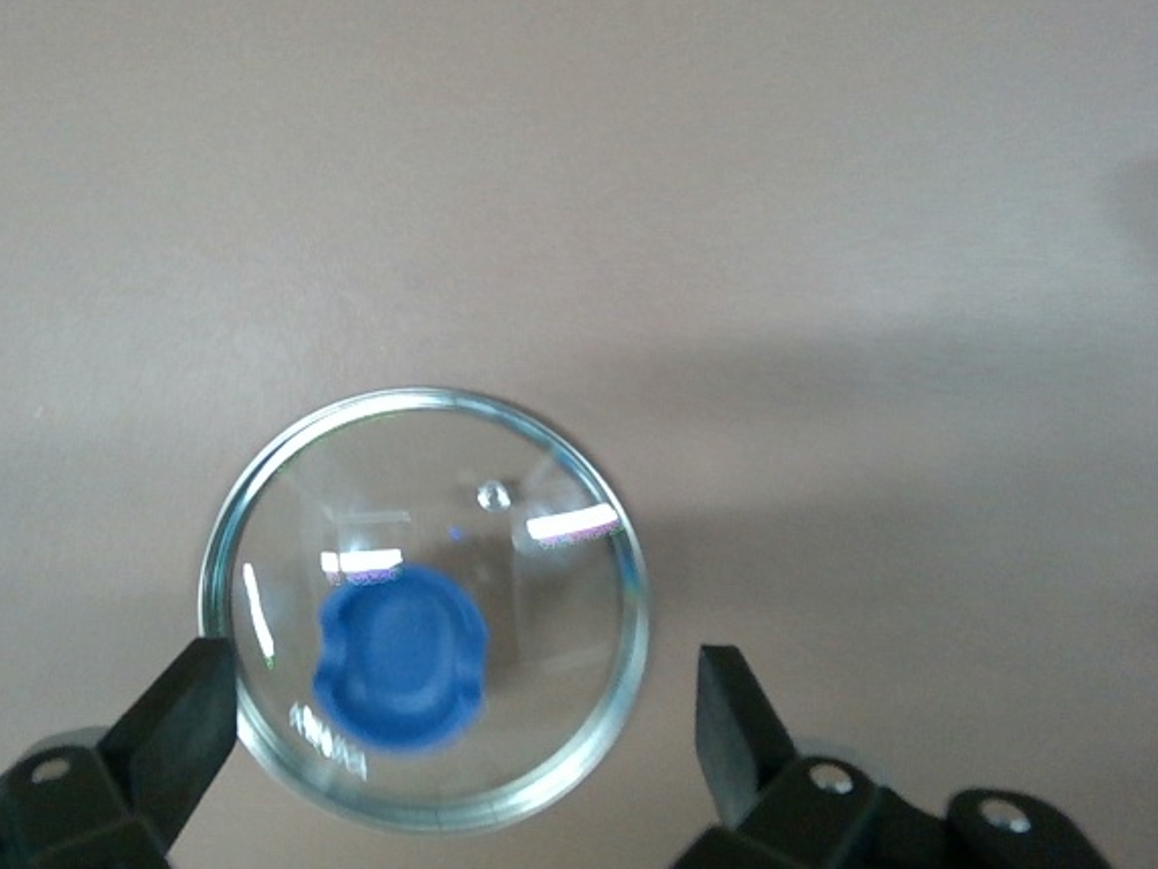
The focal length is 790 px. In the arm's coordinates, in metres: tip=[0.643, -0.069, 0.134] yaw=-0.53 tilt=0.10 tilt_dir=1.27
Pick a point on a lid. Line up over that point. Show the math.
Lid: pixel (422, 580)
Spot straight below the gripper: (499, 559)
Offset right in the image ~ -0.021 m
Offset up in the image ~ 0.005 m (measured in the arm's xy plane; from this camera angle, the point appears below the landing spot)
Image right, in the arm's axes = (cos(yaw), sin(yaw)) = (cos(-0.53), sin(-0.53)) = (0.863, -0.506)
Image up, in the arm's axes = (-sin(yaw), cos(yaw)) = (0.506, 0.863)
Move = offset right * image right + offset up * image up = -0.021 * (0.863, -0.506) + 0.005 * (0.506, 0.863) = (-0.016, 0.015) m
New position = tip + move = (0.643, -0.069) + (-0.016, 0.015) = (0.627, -0.054) m
Distance to move = sqrt((-0.016)**2 + 0.015**2) = 0.022 m
Lined up before moving (within 0.02 m)? 0.022 >= 0.02, so no
